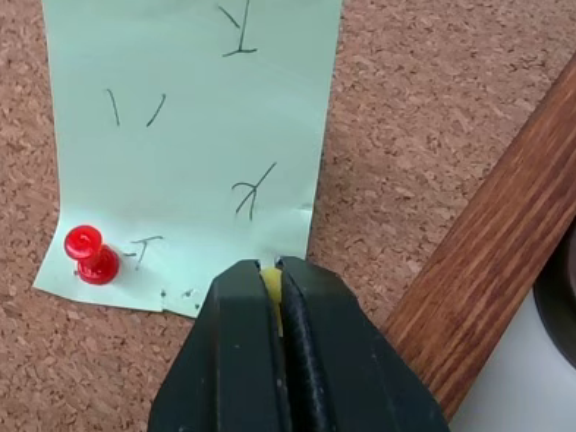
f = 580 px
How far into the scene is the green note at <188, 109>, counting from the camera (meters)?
0.101 meters

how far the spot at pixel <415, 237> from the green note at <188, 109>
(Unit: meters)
0.053 meters

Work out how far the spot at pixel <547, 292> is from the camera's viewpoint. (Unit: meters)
0.129 meters

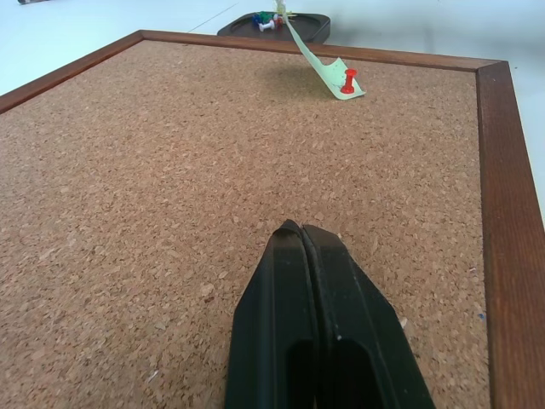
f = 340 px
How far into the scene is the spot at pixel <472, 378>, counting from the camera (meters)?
0.083 meters

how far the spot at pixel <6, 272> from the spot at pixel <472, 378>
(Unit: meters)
0.145 meters

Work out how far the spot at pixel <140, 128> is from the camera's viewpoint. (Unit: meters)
0.178 meters

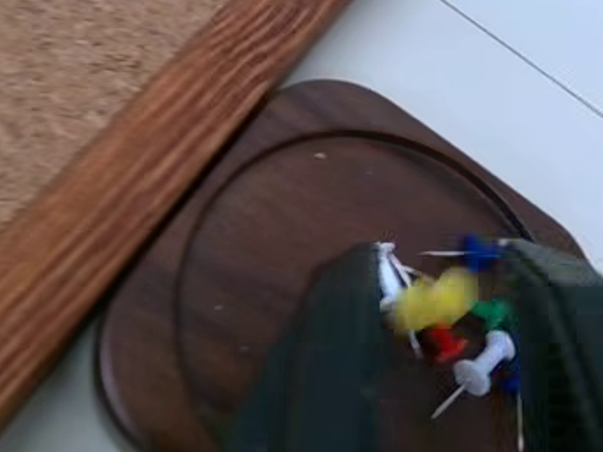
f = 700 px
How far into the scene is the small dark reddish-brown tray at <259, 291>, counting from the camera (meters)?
0.132 meters

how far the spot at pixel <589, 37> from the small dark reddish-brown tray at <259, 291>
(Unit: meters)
0.151 meters

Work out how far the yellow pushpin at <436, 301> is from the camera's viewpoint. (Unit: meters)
0.134 meters

